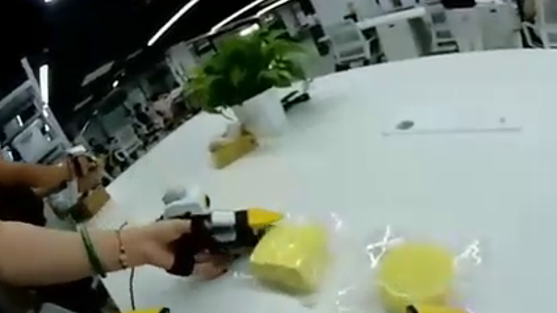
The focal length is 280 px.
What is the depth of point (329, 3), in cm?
451.5
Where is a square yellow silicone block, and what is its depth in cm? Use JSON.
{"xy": [289, 259], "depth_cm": 31.9}
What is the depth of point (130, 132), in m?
4.652
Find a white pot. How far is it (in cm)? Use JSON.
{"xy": [260, 113], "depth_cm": 77.9}
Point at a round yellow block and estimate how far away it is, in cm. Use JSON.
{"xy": [414, 271], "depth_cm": 23.4}
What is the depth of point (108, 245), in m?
0.311
